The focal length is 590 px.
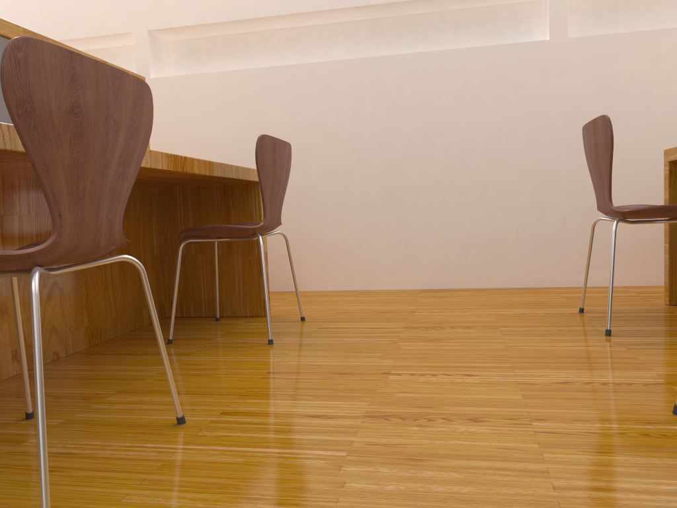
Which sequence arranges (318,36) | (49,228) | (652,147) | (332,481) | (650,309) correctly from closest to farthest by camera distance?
(332,481)
(49,228)
(650,309)
(652,147)
(318,36)

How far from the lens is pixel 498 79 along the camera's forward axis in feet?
9.52

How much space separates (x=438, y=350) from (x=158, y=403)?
2.65 feet

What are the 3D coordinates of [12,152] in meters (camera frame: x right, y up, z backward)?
(-0.60, 0.19, -1.08)

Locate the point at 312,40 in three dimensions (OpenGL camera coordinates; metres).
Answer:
(-0.15, 1.20, -3.29)

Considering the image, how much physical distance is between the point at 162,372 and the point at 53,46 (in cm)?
100

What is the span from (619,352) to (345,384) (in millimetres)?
788

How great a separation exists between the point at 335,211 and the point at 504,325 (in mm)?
1306

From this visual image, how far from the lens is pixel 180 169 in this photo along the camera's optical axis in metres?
1.71

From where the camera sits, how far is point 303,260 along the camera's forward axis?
318 cm

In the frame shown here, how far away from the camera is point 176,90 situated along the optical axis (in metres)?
3.24

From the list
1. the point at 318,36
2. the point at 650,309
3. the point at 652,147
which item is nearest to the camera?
the point at 650,309

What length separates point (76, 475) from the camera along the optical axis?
0.99 meters

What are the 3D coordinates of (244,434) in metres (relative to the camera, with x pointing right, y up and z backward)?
(-0.18, -0.35, -1.14)

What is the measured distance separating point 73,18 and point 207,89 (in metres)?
0.92

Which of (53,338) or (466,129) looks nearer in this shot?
(53,338)

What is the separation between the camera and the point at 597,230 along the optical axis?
286 centimetres

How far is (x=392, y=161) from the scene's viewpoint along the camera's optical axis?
120 inches

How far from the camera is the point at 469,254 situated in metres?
3.00

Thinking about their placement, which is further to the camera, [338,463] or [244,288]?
[244,288]

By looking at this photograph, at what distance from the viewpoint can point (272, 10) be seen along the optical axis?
3100 mm

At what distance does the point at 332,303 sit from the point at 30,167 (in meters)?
1.58
